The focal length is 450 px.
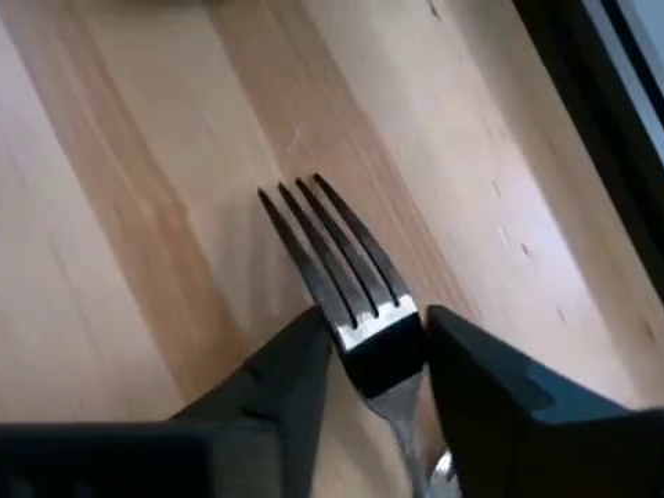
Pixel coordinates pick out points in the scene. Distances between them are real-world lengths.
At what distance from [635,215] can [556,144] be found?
0.034m

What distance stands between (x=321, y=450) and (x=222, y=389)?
0.049 meters

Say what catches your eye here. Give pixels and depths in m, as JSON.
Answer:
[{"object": "tines", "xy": [353, 270], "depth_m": 0.097}]

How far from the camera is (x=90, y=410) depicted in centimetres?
9.3

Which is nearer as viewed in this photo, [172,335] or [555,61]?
[172,335]

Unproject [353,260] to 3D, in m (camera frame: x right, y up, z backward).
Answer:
(0.005, -0.003, -0.097)

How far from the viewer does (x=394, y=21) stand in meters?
0.126

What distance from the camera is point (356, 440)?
0.107m

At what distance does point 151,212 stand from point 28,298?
0.030m

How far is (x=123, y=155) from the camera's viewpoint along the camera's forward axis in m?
0.101

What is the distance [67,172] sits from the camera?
9.8 cm

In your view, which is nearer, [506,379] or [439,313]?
[506,379]

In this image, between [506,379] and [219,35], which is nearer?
[506,379]

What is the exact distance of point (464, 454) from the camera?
0.264ft

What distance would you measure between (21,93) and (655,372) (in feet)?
0.610

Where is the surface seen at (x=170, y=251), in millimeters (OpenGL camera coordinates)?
(-36, 0, -101)

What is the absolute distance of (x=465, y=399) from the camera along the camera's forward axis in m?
0.078

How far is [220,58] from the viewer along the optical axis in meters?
0.111
